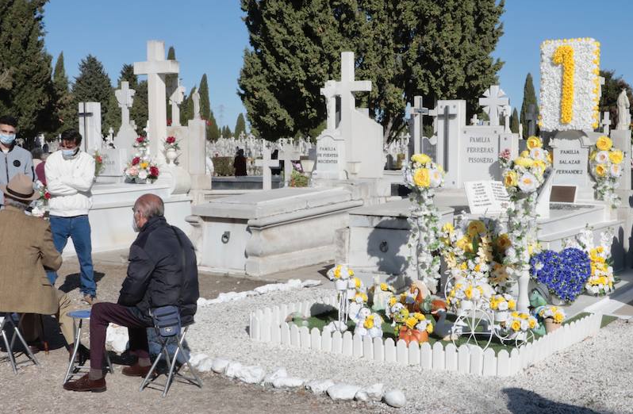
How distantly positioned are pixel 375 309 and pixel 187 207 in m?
6.68

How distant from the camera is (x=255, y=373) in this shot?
5.56 m

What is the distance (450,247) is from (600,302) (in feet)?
5.52

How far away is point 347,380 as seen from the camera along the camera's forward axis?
5.54 metres

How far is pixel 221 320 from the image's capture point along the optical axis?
7576mm

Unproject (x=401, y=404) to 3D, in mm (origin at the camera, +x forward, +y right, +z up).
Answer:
(4945, 525, -1212)

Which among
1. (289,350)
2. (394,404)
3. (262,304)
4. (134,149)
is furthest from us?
(134,149)

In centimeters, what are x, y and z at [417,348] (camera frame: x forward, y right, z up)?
(591, 74, -104)

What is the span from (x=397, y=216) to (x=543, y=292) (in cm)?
237

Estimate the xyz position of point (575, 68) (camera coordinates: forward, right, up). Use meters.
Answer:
(11.81, 3.83, 2.05)

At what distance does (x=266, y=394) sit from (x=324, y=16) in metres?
24.7

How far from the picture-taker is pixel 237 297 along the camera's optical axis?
28.3ft

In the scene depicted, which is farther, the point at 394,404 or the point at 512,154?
the point at 512,154

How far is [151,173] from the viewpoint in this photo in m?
13.3

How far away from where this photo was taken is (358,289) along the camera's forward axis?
6874 mm

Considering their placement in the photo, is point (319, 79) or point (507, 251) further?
point (319, 79)

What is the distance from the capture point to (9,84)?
37.8m

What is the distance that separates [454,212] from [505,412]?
5111mm

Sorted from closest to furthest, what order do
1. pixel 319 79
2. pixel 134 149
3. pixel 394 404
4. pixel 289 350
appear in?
pixel 394 404, pixel 289 350, pixel 134 149, pixel 319 79

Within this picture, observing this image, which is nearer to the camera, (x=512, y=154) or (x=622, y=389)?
(x=622, y=389)

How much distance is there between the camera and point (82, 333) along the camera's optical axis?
23.5ft

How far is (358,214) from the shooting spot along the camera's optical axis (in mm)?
9806

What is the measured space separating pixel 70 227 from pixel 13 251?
2.39 meters
